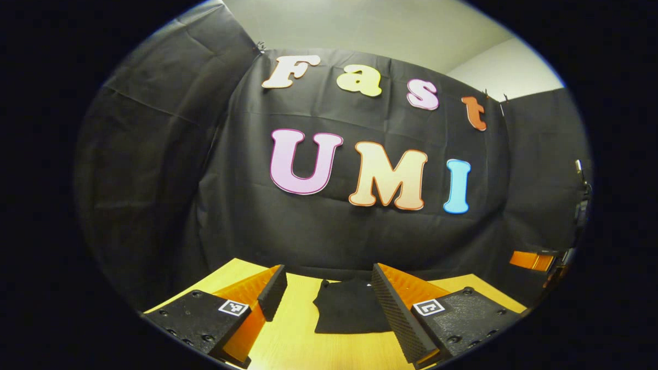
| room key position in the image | Not found |
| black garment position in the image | (347, 312) |
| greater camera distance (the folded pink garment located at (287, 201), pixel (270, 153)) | Folded pink garment not visible |
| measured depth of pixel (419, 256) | 659 mm |
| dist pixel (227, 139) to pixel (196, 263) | 751 mm |
